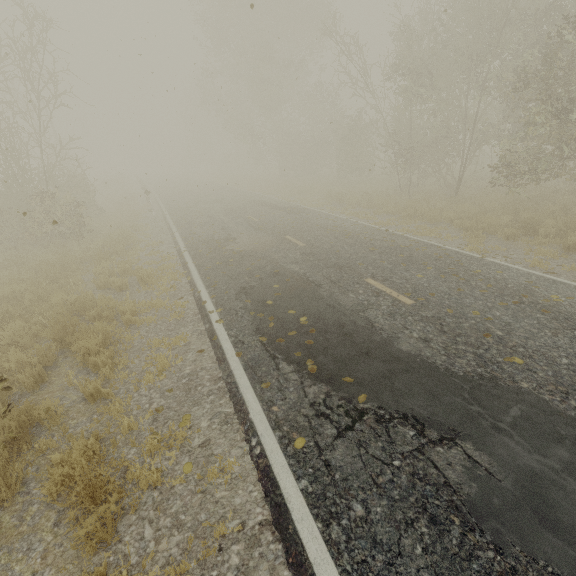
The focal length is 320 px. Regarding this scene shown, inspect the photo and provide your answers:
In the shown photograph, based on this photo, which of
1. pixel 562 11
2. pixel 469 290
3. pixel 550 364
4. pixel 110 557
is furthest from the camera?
pixel 562 11

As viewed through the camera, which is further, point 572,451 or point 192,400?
point 192,400

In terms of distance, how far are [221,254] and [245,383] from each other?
21.7 feet

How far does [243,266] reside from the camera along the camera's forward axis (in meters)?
9.34

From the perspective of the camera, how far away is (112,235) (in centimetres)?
1248

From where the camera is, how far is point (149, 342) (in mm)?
6329

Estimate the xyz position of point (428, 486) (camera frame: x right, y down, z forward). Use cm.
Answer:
(135, 191, 312)

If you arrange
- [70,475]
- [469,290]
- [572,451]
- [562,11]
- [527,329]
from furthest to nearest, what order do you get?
[562,11] > [469,290] > [527,329] > [70,475] > [572,451]

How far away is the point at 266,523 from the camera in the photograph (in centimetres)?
308

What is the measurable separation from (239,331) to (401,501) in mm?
3858

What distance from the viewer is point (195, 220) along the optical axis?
650 inches

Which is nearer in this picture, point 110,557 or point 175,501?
point 110,557

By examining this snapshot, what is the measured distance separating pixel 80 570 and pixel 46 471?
145 cm

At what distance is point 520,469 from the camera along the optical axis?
3174mm

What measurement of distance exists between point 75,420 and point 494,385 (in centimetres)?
577

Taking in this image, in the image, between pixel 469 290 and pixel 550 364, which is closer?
pixel 550 364

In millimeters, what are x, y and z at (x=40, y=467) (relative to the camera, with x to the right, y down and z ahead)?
(-3037, 2196, 3868)

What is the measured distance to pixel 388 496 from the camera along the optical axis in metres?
3.07

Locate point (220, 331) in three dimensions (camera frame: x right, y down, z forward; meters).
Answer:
(-1.32, 0.84, 6.20)

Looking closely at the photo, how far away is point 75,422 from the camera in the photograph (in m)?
4.51

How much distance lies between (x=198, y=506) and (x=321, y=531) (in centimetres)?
131

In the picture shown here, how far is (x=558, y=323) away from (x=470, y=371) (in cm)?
226

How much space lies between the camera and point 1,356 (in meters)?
5.93
